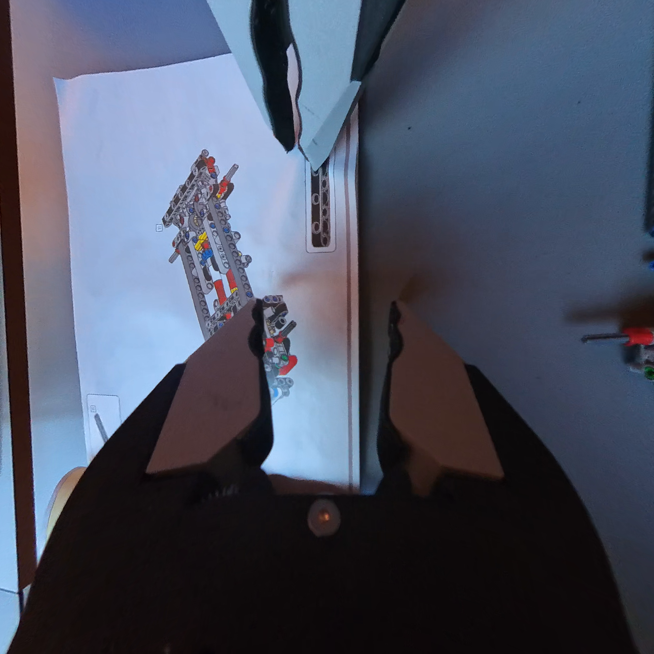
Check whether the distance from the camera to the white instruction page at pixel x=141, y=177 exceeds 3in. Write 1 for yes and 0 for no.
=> 1
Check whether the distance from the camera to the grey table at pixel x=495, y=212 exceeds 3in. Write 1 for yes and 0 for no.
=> 1
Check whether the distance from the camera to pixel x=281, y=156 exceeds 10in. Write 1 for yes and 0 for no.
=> 0
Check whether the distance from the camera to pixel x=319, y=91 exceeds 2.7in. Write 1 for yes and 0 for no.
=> 1
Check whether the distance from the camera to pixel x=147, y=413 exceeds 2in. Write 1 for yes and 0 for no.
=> 1
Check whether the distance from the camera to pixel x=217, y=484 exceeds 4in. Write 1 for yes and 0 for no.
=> 0
